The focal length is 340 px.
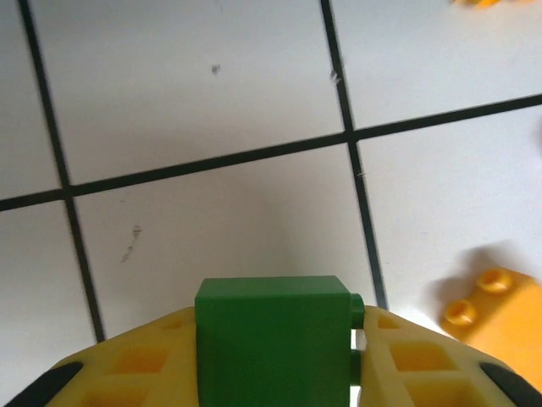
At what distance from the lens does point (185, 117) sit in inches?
4.50

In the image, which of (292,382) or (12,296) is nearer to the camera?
(292,382)

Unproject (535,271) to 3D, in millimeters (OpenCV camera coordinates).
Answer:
(97, 24, 121)

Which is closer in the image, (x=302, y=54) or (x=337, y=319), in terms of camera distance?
(x=337, y=319)

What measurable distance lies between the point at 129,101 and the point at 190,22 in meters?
0.034

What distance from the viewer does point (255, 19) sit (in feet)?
0.374

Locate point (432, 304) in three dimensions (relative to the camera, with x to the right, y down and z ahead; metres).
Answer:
(0.059, 0.036, 0.120)

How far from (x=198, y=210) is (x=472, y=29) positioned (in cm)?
11.6

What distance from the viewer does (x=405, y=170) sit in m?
0.118

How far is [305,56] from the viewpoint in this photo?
0.115 meters

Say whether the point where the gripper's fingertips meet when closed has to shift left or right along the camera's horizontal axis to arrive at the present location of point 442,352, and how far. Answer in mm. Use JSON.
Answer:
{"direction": "right", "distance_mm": 35}

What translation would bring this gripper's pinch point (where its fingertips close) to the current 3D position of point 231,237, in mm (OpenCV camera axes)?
(-15, -23, 23)

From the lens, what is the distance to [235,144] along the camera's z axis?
4.54 inches

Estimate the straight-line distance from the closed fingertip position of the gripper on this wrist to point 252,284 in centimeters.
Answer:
1.5

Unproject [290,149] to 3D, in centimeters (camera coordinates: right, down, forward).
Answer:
(0.7, -1.9, 11.6)

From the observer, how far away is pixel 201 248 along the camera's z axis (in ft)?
0.382

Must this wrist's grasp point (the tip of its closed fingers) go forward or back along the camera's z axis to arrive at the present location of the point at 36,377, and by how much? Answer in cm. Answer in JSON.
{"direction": "back", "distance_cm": 3.4}

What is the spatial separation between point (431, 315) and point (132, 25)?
146 mm

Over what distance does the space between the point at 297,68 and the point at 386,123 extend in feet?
0.120

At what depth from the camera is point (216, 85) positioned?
0.114 m

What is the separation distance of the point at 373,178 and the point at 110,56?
100mm

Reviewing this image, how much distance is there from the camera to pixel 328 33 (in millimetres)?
115

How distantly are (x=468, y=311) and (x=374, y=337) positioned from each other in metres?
0.055

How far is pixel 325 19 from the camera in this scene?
0.115 metres
